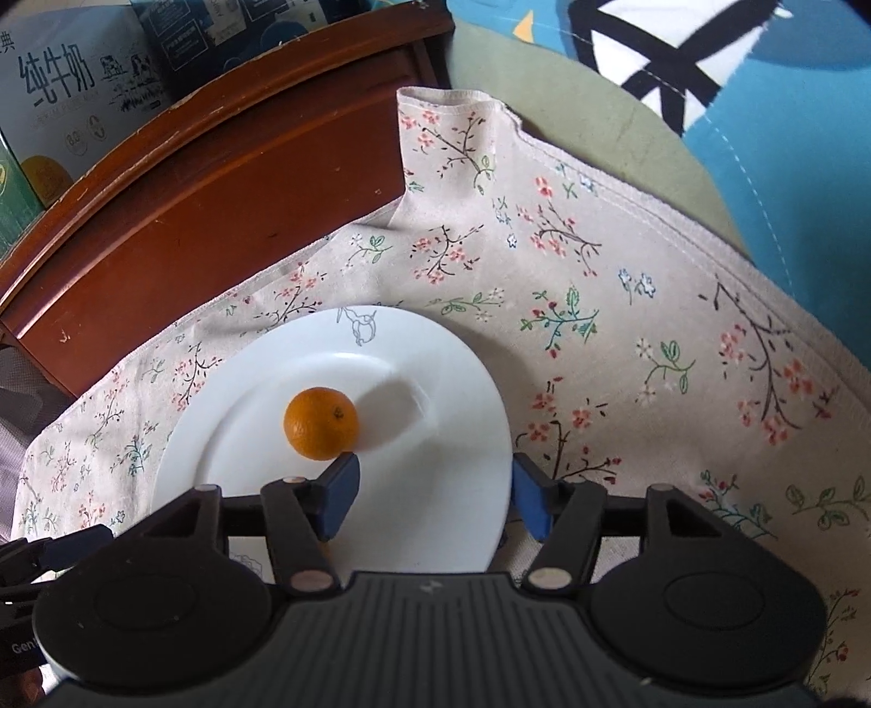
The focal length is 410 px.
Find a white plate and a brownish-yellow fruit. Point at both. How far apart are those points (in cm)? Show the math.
White plate: pixel (434, 451), depth: about 17.4 cm
Brownish-yellow fruit: pixel (321, 426), depth: about 17.6 cm
Offset in the image plane: about 5.1 cm
Depth offset = 17.6 - 17.4 = 0.2 cm
Distance = sqrt(offset in the image plane^2 + depth offset^2) = sqrt(5.1^2 + 0.2^2) = 5.1 cm
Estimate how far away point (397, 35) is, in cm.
19.5
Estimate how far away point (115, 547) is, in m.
0.053
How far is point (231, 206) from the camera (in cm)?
25.7
